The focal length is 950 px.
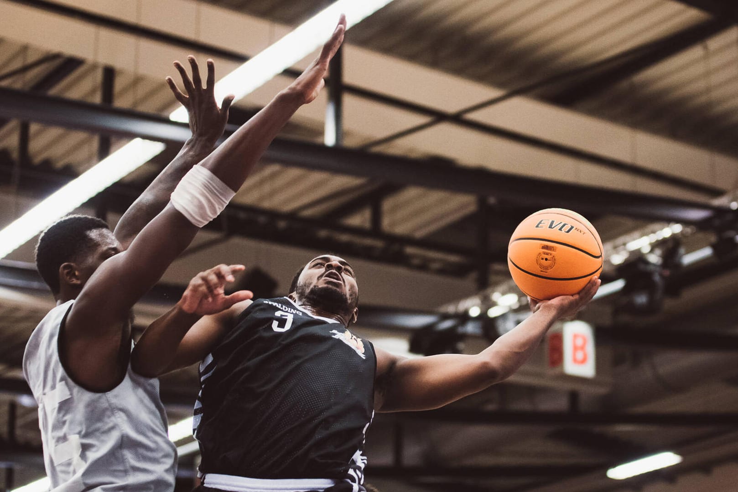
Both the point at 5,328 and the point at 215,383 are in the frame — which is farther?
the point at 5,328

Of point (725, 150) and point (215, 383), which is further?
point (725, 150)

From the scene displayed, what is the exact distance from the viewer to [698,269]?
1232 centimetres

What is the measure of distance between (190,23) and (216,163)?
560 centimetres

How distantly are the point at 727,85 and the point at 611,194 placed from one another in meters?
2.70

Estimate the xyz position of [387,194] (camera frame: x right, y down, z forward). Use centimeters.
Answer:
(24, -65, 1192)

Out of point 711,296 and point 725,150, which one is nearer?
point 725,150

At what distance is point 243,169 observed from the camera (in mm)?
2631

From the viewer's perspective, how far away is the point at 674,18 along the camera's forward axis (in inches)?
330

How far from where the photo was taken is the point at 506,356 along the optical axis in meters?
3.24

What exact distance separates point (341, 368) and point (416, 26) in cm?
571

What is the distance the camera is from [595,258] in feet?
11.6

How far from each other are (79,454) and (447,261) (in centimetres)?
1120

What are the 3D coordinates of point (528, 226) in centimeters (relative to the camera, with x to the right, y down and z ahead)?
(62, -7, 369)

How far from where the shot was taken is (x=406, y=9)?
8.09m

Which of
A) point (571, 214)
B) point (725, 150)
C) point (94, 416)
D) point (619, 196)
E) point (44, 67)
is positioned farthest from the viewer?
point (725, 150)

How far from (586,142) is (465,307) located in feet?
7.62

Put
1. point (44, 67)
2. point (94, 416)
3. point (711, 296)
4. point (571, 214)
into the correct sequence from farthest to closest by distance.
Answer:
point (711, 296) > point (44, 67) > point (571, 214) > point (94, 416)

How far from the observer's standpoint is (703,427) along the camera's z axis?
13.3 m

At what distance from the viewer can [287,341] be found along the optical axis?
3158mm

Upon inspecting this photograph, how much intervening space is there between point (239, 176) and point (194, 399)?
30.6ft

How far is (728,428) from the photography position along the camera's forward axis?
13.4 m

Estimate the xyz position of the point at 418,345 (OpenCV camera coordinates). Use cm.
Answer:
(54, 109, 1040)
